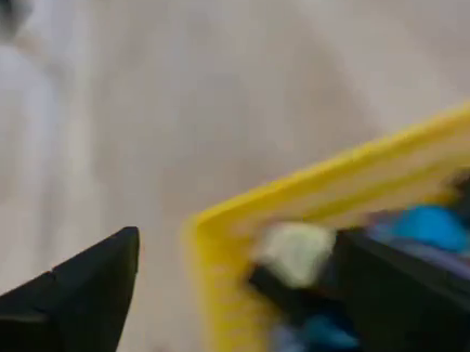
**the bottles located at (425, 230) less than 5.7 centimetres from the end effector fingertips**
no

